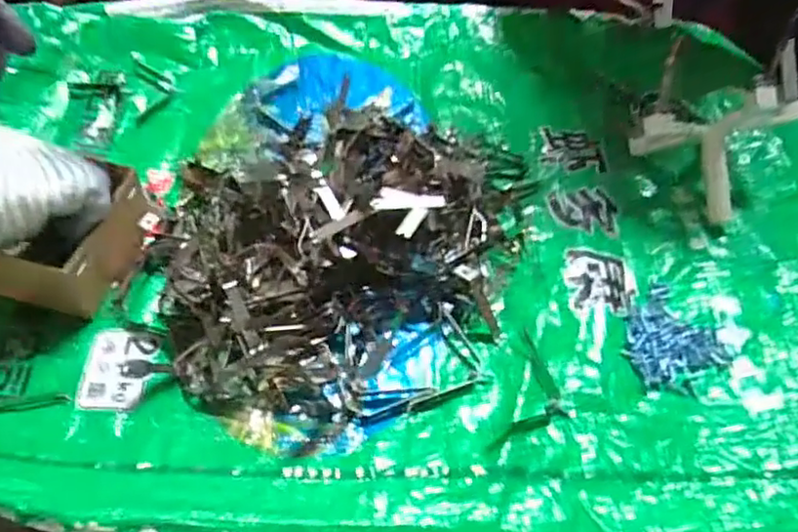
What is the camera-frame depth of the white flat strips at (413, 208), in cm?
38.6
